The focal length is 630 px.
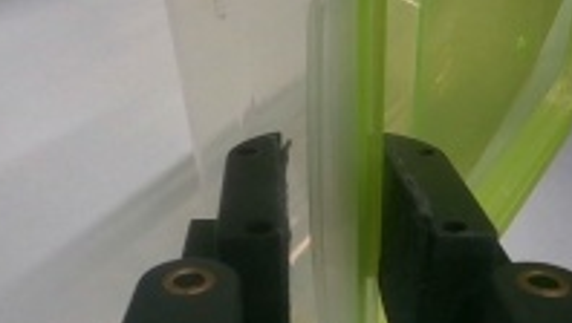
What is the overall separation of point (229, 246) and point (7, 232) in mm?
90

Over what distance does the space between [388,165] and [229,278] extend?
39 millimetres

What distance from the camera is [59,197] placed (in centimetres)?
15.7

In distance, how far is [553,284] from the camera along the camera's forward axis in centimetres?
7.4

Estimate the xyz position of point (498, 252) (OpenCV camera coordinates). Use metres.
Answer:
(0.027, 0.012, 0.080)

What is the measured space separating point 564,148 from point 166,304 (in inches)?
9.08

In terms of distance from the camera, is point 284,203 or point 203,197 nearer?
point 284,203

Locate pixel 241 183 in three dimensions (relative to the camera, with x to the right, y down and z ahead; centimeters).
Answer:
(-0.7, 0.3, 9.7)

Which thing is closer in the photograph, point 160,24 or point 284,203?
point 284,203

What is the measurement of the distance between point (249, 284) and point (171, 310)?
1.5cm

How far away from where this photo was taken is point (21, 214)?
0.496 feet

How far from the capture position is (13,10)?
0.583ft

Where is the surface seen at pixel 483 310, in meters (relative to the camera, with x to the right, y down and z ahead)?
(0.025, 0.019, 0.077)

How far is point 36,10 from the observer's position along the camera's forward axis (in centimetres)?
18.1

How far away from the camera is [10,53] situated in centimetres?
17.1

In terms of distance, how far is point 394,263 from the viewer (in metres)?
0.095

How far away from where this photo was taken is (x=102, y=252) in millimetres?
155

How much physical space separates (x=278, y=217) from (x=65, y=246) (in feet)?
0.279

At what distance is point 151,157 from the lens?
0.571 ft
